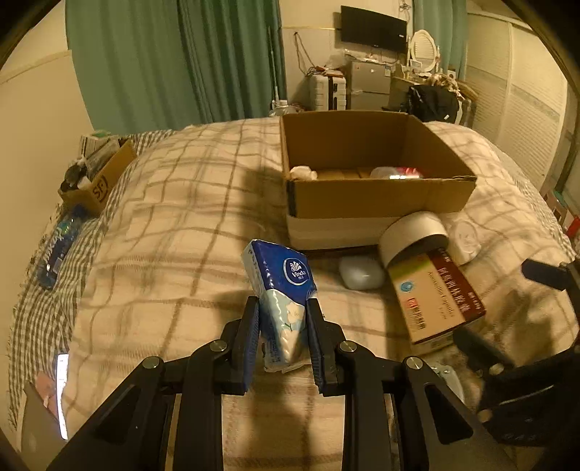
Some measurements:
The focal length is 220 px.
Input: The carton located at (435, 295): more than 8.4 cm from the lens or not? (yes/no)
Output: Yes
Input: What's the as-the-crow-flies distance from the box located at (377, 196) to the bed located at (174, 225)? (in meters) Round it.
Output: 0.21 m
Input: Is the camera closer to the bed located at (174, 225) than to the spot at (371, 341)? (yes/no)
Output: No
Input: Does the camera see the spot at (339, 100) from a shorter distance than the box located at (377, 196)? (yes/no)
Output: No
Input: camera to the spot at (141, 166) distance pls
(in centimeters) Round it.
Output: 32 cm
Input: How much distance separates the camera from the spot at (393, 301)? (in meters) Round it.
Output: 0.21 m
